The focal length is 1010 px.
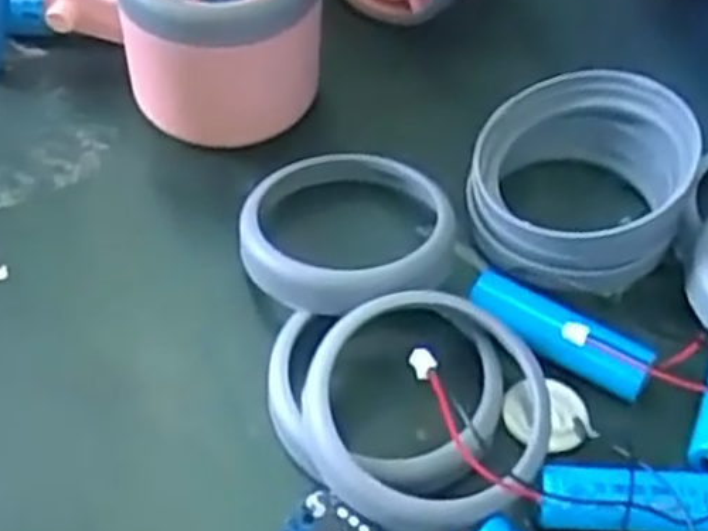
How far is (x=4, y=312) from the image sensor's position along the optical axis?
0.886ft

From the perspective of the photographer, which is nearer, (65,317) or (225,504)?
(225,504)

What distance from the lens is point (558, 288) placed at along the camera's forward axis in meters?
0.272

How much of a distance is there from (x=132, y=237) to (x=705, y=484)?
0.534 ft

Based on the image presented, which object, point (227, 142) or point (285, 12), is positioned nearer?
point (285, 12)

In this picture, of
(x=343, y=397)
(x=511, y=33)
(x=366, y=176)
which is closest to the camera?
(x=343, y=397)

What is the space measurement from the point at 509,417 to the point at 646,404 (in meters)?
0.035

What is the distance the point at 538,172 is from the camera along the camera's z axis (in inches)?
12.12

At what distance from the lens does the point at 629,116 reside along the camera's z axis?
290 millimetres

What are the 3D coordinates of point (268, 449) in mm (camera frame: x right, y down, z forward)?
(-21, 45, 250)

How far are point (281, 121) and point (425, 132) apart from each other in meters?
0.045

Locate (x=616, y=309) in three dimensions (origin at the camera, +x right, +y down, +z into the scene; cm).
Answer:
(7.3, 1.2, 28.1)

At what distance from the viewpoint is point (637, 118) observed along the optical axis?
11.41 inches

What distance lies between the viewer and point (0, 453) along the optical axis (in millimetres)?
245

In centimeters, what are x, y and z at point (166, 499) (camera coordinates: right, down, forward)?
(-4.5, 5.6, 24.5)

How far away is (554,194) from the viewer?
0.315 m

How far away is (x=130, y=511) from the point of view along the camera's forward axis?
242 millimetres

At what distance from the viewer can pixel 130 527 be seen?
240 mm

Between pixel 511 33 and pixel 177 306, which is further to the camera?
pixel 511 33

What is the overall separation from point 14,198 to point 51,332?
48 mm

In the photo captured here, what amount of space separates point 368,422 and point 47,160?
0.125 m

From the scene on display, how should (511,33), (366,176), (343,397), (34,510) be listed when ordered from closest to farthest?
(34,510), (343,397), (366,176), (511,33)

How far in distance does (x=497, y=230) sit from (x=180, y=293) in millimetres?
87
